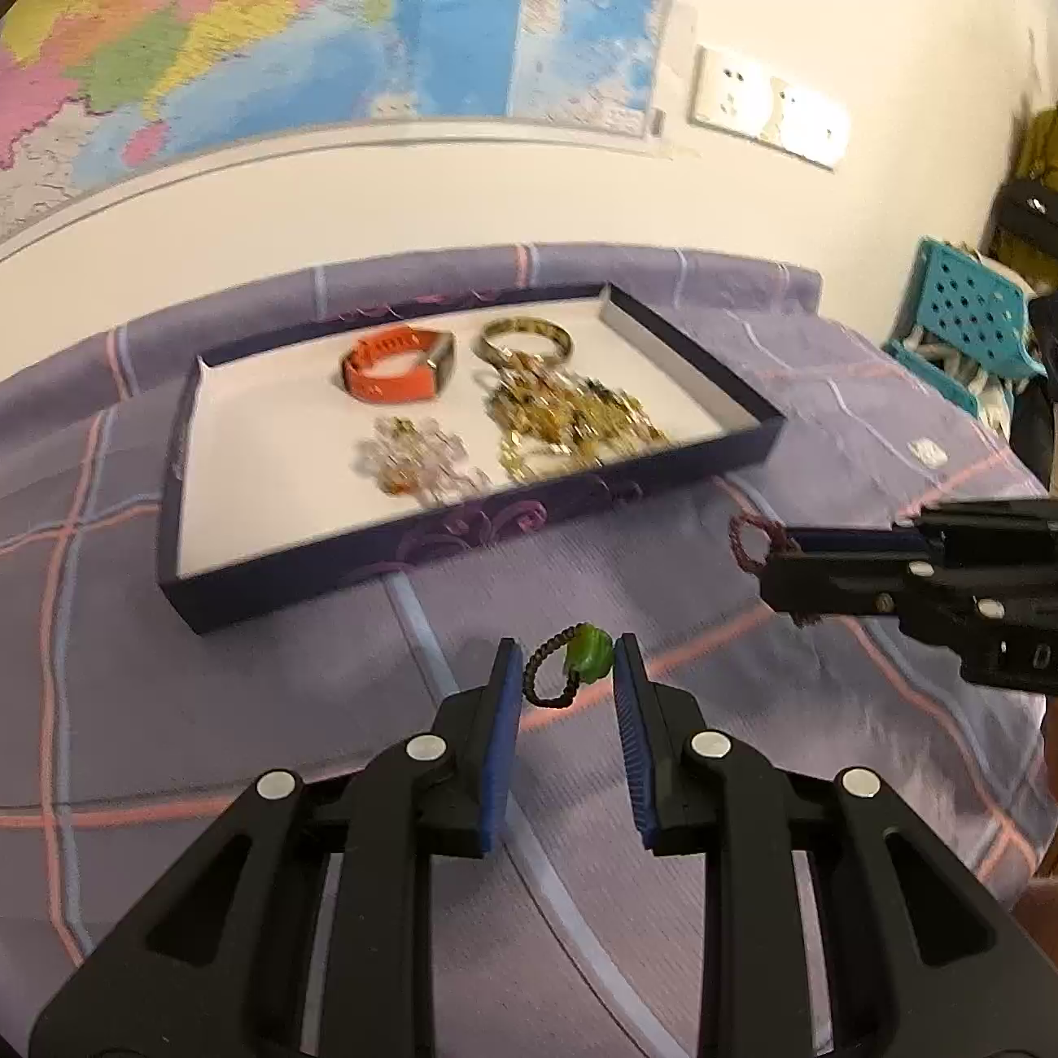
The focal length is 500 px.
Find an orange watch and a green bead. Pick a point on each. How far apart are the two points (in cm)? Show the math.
Orange watch: pixel (421, 383), depth ≈ 24.8 cm
Green bead: pixel (589, 655), depth ≈ 12.2 cm
Difference across the image ≈ 13.4 cm
Depth difference = 24.8 - 12.2 = 12.6 cm
Total distance = √(difference across the image² + depth difference²) = √(13.4² + 12.6²) = 18.4 cm
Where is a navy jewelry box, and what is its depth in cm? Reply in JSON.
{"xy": [268, 519], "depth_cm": 19.0}
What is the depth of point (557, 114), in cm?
30.2
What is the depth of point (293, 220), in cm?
27.4
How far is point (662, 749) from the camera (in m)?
0.079
